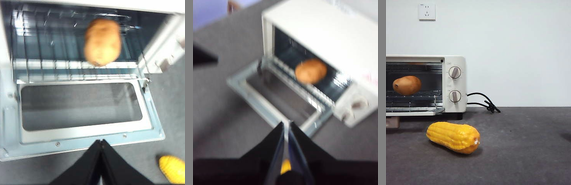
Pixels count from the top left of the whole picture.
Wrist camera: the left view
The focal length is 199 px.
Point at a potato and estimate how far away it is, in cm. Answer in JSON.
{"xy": [103, 41], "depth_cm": 31.9}
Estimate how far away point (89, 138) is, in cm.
34.6
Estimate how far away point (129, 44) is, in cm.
45.0
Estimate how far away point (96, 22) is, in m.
0.333
